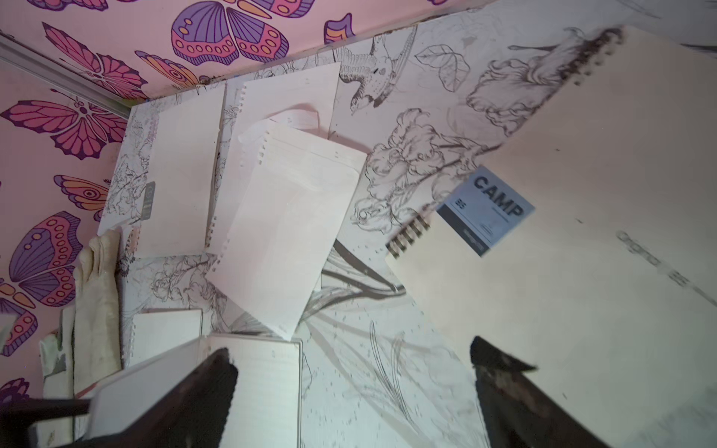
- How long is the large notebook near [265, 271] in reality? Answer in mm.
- 218 mm
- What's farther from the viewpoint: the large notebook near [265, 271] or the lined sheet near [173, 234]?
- The lined sheet
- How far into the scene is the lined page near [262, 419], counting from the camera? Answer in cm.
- 27.6 cm
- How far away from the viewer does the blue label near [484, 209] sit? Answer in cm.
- 22.0 cm
